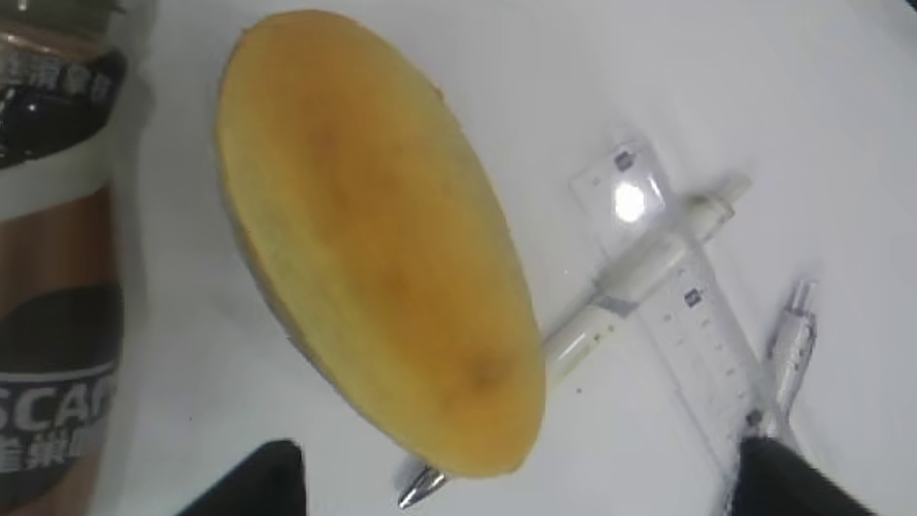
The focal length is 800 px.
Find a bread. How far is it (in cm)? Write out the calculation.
Pixel: (375, 236)
Opposite edges: (271, 15), (489, 477)
Apparent span = √((489 − 271)² + (477 − 15)²) = 511 px
Real span ≈ 11.5 cm
Depth = focal length × real span ÷ apparent span = 800 × 11.5 ÷ 511 = 18.0 cm
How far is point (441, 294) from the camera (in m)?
0.17
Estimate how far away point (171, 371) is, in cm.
22.0
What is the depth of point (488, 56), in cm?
22.7
